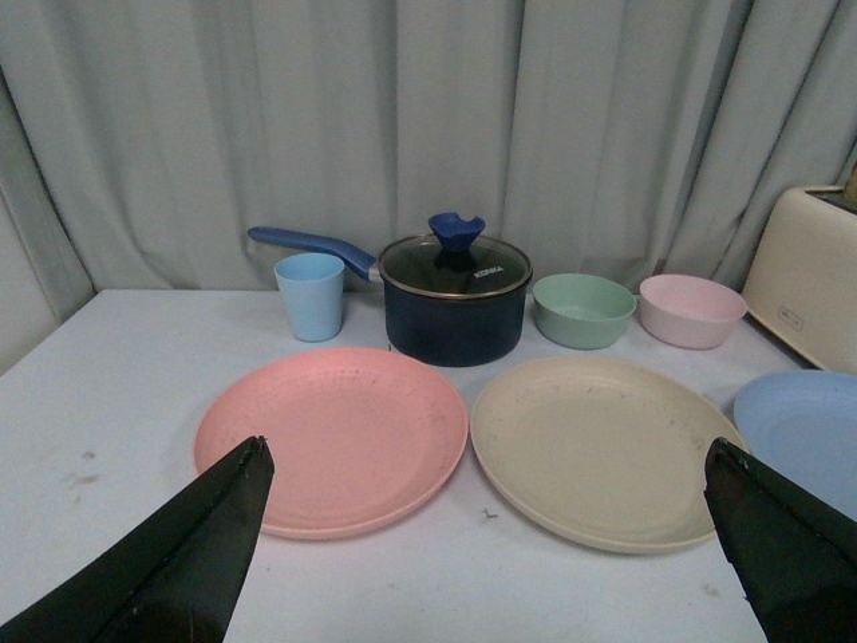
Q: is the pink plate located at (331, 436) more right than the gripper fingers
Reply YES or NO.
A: NO
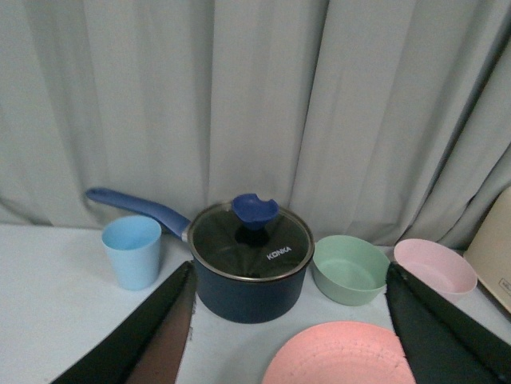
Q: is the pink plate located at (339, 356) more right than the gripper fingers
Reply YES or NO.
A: YES
